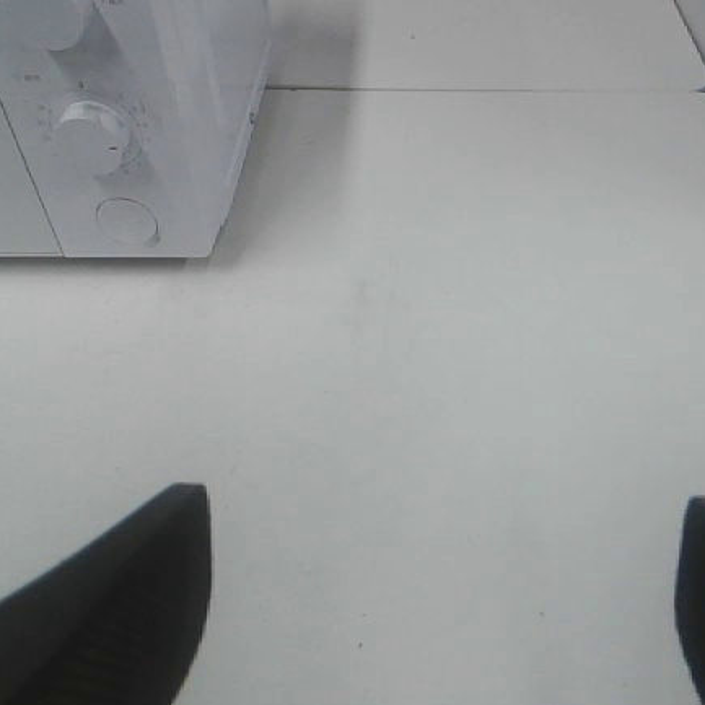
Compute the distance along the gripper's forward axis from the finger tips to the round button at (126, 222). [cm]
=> 39.1 centimetres
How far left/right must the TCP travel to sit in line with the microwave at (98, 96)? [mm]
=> Left: 185 millimetres
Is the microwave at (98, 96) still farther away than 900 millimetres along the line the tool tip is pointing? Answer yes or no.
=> No
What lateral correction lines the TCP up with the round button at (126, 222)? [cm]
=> Left: 19.3 centimetres
